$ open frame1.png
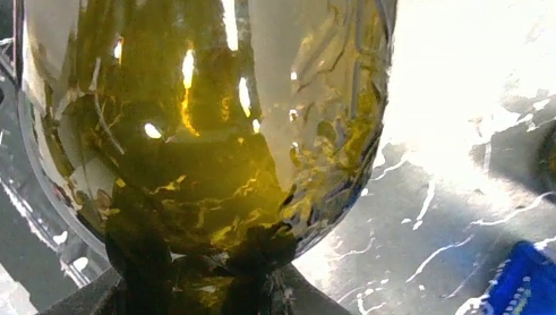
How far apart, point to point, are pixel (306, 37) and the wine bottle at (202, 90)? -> 1.9 cm
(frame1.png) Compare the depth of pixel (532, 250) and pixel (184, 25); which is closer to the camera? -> pixel (184, 25)
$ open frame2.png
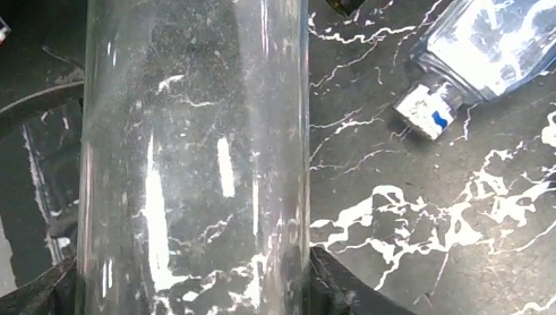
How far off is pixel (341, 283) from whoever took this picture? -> 10.7 cm
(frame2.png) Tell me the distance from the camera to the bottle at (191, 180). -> 10.3 cm
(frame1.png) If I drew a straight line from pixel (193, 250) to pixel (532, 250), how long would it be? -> 29.6 cm
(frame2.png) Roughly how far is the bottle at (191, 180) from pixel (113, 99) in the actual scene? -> 2.6 cm
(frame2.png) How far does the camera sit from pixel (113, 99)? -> 10.7 cm
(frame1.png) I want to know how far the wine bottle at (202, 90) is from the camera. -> 8.0 cm
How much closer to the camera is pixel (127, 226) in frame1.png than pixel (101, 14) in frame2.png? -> 2.4 cm
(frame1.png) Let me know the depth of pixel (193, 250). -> 9.2 cm
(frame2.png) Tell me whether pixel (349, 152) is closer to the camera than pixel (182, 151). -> no
